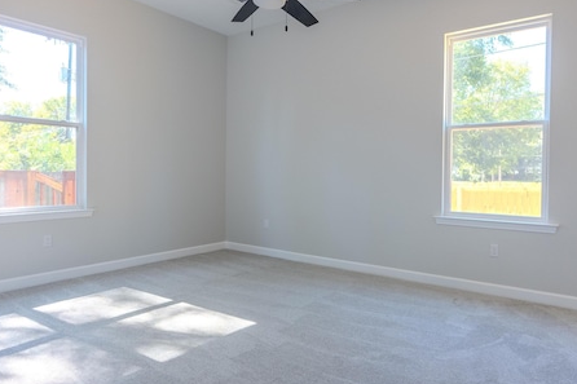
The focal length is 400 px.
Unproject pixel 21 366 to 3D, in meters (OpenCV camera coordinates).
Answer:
(-1.56, 1.02, 2.39)

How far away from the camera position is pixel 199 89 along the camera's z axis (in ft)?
18.3

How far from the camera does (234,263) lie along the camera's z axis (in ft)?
16.6

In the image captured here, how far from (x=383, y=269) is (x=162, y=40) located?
12.7 feet

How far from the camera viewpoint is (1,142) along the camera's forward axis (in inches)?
150

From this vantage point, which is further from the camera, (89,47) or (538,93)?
(89,47)

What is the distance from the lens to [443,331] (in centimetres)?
296

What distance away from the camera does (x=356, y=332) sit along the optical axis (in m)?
2.94

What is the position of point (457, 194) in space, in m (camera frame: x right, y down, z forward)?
(1.72, 0.02, 4.08)

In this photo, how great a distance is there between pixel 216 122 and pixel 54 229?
102 inches

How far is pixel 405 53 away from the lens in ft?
13.9

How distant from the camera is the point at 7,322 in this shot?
120 inches

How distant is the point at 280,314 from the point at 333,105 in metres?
2.64

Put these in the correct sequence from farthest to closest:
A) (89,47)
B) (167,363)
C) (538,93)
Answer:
(89,47), (538,93), (167,363)

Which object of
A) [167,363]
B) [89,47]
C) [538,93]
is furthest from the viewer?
[89,47]

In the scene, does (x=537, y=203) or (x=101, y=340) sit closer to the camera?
(x=101, y=340)

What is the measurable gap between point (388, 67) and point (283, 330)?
9.81ft

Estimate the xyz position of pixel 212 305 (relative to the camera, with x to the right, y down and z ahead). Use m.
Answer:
(-0.65, 0.97, 3.49)

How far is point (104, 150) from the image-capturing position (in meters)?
4.54

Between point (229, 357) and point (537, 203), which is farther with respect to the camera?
point (537, 203)

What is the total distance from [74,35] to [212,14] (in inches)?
65.1

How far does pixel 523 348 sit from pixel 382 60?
3.09 meters

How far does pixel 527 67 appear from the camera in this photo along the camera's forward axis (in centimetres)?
365
